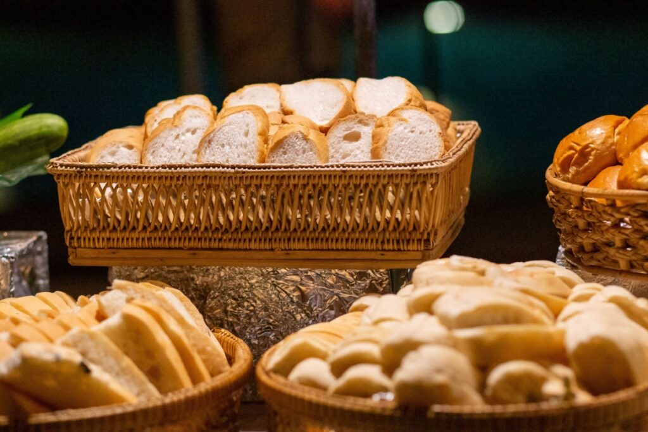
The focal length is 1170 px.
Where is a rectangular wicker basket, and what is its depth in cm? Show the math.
Position in the image: (264, 209)
Endpoints: (63, 216), (465, 206)
Size in the image = √((465 - 63)² + (216 - 206)²) = 402 px
Physical size ≈ 41.6 cm
Depth = focal length × physical size / size in the image = 1170 × 41.6 / 402 = 121.1 cm
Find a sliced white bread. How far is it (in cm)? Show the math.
Position in the image: (110, 360)
Endpoints: (70, 331), (155, 396)
Size in the image = √((155 - 70)² + (396 - 331)²) = 107 px
Physical size ≈ 8.9 cm
Depth = focal length × physical size / size in the image = 1170 × 8.9 / 107 = 97.3 cm
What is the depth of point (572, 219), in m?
1.196
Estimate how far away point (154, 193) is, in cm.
122.0
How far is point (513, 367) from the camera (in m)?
0.888
